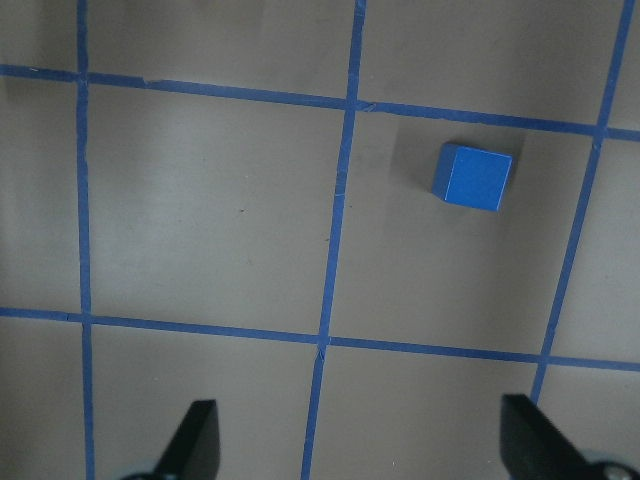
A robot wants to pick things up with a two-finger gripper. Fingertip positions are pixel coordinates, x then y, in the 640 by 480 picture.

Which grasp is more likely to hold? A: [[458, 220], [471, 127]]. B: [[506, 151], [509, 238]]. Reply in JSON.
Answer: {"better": "A", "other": "slips"}

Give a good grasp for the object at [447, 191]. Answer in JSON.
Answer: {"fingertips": [[467, 219], [469, 129]]}

